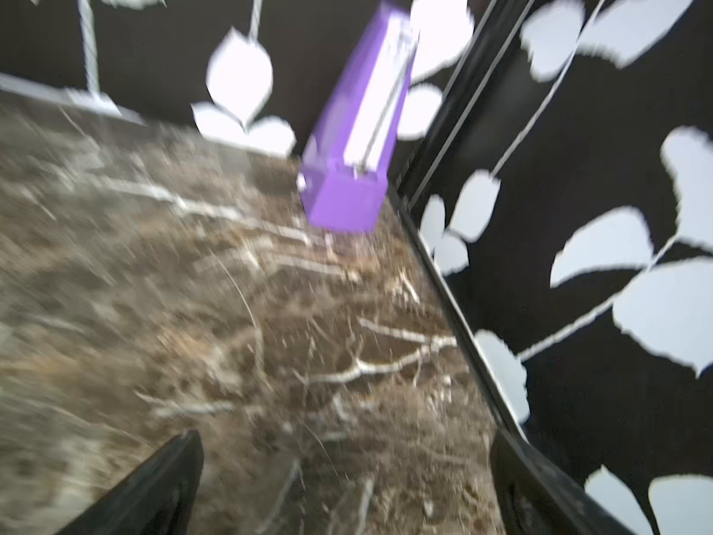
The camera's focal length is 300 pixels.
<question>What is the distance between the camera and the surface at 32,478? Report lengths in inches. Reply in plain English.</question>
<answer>It's 5.5 inches away.</answer>
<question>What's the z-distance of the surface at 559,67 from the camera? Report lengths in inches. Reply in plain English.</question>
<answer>Around 13.7 inches.</answer>
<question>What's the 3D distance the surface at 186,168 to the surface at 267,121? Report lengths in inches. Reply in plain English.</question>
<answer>Looks like 5.4 inches.</answer>
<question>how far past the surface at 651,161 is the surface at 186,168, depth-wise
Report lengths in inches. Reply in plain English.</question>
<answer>Depth difference is 2.4 inches.</answer>
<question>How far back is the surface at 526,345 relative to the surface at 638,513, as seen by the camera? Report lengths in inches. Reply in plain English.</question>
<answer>3.9 inches farther.</answer>
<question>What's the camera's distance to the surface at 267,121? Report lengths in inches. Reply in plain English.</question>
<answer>About 16.6 inches from the camera.</answer>
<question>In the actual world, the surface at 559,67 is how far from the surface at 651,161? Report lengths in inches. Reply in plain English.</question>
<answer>5.7 inches</answer>
